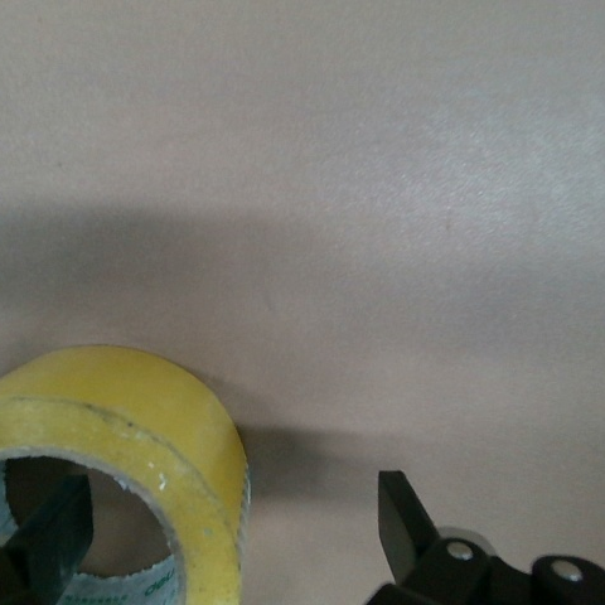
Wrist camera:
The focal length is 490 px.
**The tape right of the gripper?
[A] No
[B] Yes**
A

